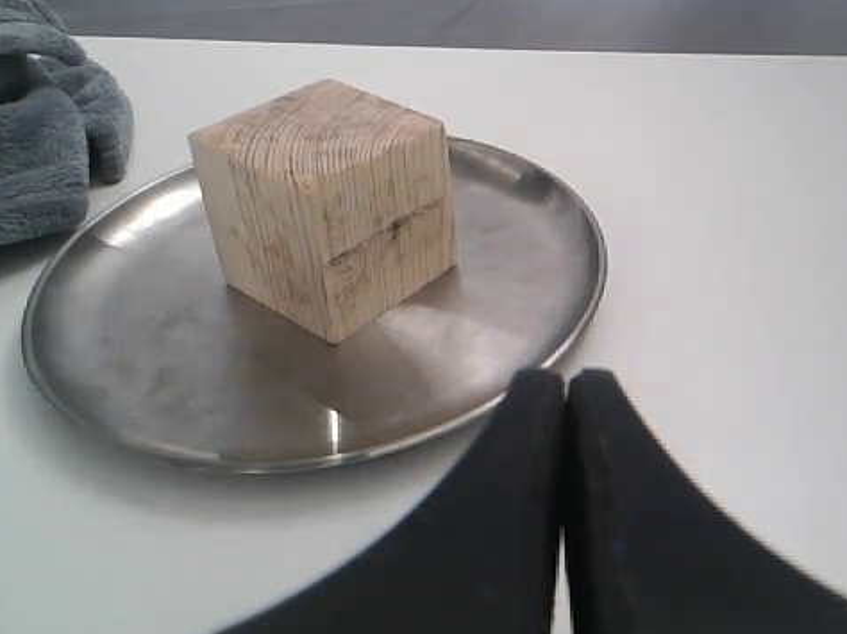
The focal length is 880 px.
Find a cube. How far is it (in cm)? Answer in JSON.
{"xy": [327, 186], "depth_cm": 35.7}
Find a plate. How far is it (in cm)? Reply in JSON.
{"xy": [159, 358], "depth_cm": 38.2}
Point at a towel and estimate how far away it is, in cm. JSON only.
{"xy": [58, 115], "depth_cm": 47.9}
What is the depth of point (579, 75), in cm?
63.8
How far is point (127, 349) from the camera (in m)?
0.39
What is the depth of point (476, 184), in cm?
49.4
